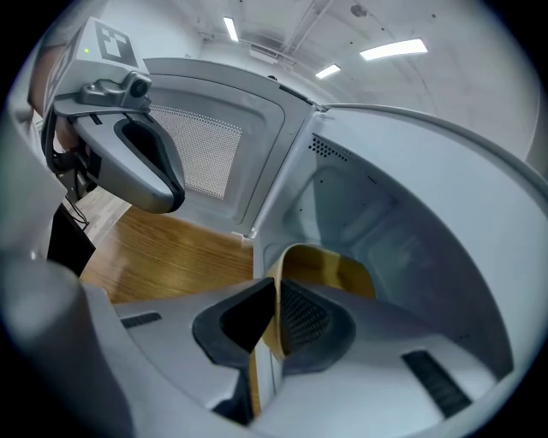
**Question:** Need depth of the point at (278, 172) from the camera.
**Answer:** The camera is 16.6 cm from the point at (278, 172).

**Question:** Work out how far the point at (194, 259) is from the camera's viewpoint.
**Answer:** It's 18.5 cm away.

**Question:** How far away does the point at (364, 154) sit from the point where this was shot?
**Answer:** It's about 6.5 cm away.

